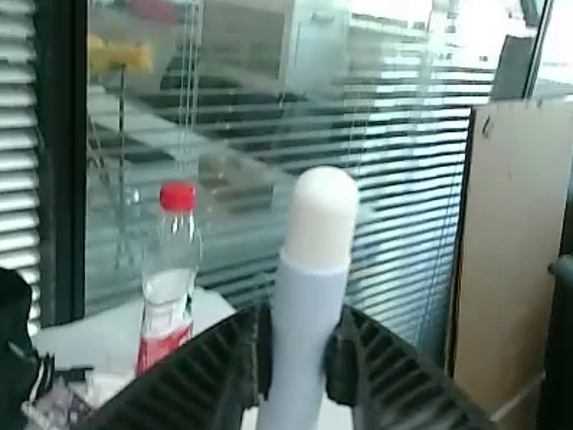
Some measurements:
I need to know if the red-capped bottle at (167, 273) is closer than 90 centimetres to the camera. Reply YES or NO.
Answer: YES.
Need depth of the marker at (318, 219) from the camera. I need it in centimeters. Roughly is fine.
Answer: 13 centimetres.
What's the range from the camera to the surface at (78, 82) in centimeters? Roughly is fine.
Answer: 70 centimetres.
